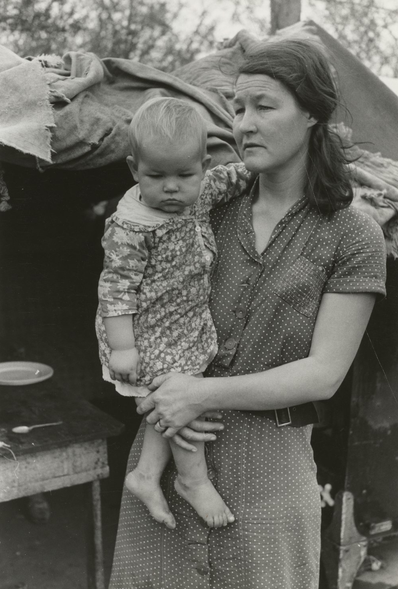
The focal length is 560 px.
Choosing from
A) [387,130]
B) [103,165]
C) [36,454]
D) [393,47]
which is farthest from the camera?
[393,47]

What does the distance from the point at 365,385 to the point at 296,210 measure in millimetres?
1564

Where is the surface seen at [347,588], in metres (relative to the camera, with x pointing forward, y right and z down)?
(3.03, 0.80, 1.58)

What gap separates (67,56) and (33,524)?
3.10m

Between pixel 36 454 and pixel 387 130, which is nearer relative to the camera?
pixel 36 454

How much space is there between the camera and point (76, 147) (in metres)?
1.95

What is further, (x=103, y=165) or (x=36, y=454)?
(x=36, y=454)

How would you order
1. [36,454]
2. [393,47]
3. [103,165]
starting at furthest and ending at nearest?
[393,47] > [36,454] > [103,165]

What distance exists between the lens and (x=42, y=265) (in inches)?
148

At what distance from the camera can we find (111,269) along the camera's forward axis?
5.07 ft

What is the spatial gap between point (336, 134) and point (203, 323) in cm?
69

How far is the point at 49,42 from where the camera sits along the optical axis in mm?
4448

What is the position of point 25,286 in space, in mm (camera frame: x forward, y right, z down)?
(3814, -1178, -54)

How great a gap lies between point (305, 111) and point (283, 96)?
8 centimetres

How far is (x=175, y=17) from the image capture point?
4.83m

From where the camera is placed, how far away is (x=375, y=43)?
4.42m

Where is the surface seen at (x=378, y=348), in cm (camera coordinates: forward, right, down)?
(290, 92, 28)

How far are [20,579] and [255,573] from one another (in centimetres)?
232

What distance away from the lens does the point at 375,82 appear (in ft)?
10.5

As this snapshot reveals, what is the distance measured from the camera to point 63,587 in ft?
11.0

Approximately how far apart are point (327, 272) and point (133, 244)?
539mm

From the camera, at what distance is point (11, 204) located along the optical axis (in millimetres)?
3029

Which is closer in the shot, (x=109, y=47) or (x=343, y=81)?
(x=343, y=81)
